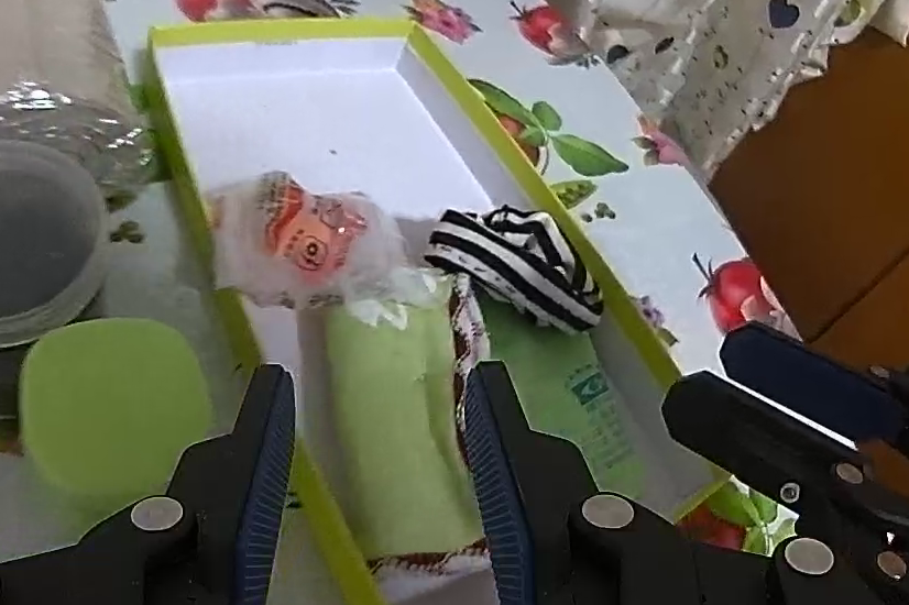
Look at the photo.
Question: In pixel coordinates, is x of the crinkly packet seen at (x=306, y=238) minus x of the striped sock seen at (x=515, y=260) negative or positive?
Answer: negative

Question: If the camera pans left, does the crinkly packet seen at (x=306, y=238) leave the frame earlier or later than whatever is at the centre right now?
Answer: later

